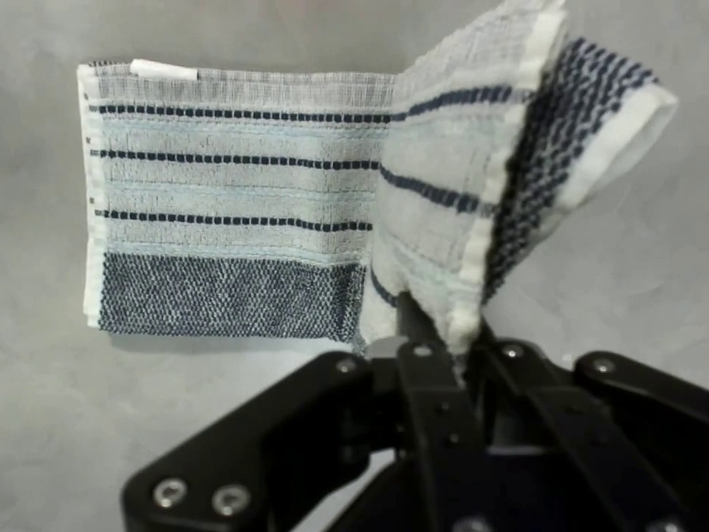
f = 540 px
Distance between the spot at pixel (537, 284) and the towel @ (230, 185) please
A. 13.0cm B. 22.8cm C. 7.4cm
B.

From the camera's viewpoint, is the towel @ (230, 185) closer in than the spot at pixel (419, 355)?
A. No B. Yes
A.

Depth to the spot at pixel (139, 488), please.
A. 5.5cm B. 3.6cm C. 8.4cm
C.

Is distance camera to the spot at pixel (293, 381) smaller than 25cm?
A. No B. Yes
B.

